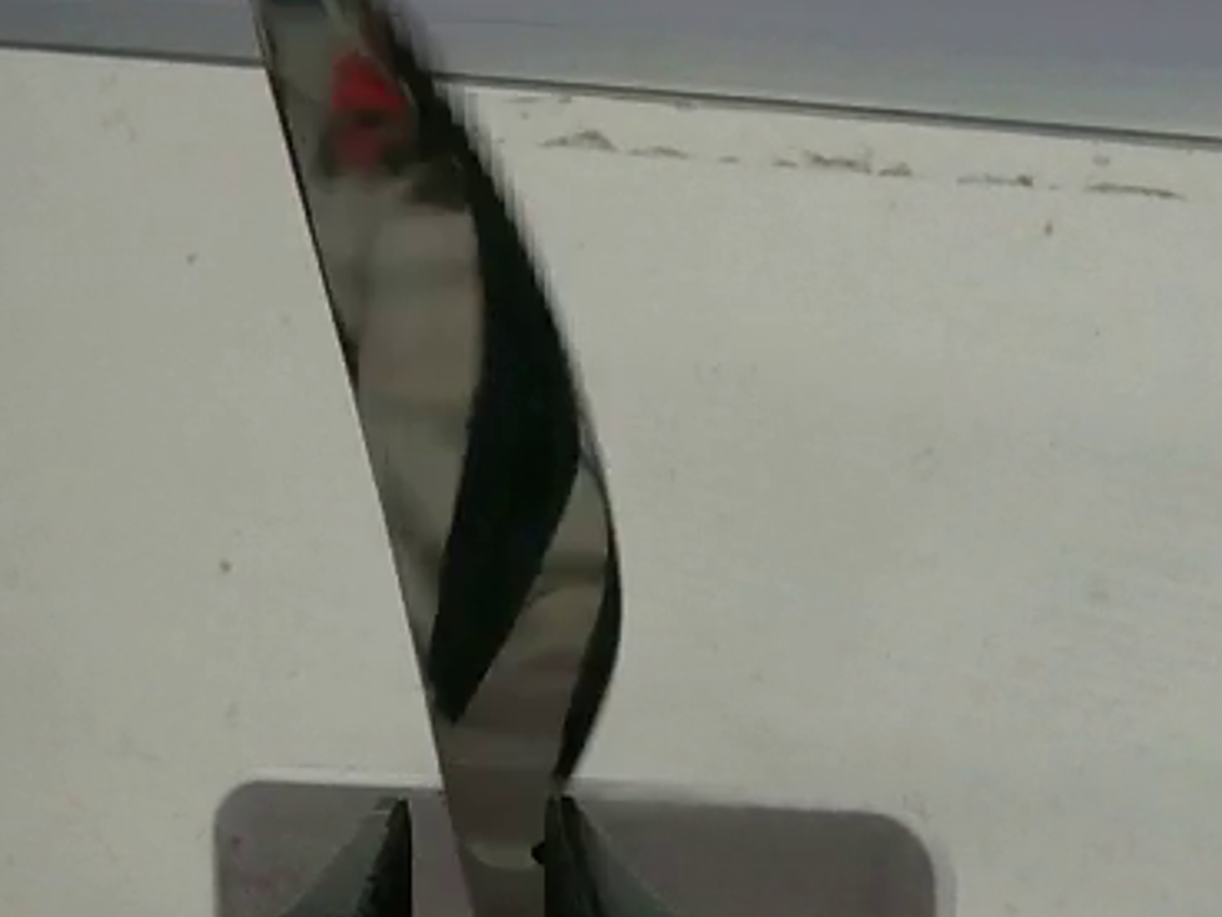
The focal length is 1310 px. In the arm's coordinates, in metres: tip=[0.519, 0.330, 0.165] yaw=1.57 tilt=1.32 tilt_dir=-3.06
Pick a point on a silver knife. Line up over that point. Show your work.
Silver knife: at (483, 563)
Going straight down, the gripper lands at: (479, 805)
Gap right in the picture ≈ 0.012 m
Gap up in the picture ≈ 0.011 m
Picture right, in the arm's axes = (cos(yaw), sin(yaw)) = (cos(1.57), sin(1.57)) = (0.001, 1.000)
Picture up, in the arm's axes = (-sin(yaw), cos(yaw)) = (-1.000, 0.001)
Move = gap right × picture right + gap up × picture up = 0.012 × (0.001, 1.000) + 0.011 × (-1.000, 0.001) = (-0.011, 0.012) m
Target = tip + move = (0.519, 0.330) + (-0.011, 0.012) = (0.508, 0.342) m
Distance to move = √((-0.011)² + 0.012²) = 0.016 m
Lined up before moving (within 0.02 m)? 0.016 < 0.02, so yes
